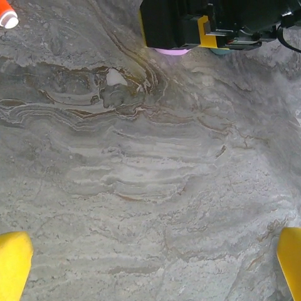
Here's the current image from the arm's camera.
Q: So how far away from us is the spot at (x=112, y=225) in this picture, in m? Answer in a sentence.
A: The depth of the spot at (x=112, y=225) is 0.197 meters.
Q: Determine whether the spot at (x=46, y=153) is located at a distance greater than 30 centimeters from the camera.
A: no
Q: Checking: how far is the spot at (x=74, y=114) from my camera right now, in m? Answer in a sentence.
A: The spot at (x=74, y=114) has a depth from the camera of 0.202 meters.
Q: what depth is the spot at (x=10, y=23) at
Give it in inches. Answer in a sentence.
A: In this image, the depth of the spot at (x=10, y=23) is roughly 7.2 inches.
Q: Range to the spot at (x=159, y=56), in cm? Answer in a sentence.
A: In camera coordinates, the spot at (x=159, y=56) has a depth of 27.5 centimeters.
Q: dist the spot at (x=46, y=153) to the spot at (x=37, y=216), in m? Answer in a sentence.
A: As the crow flies, the spot at (x=46, y=153) to the spot at (x=37, y=216) is 0.046 meters.
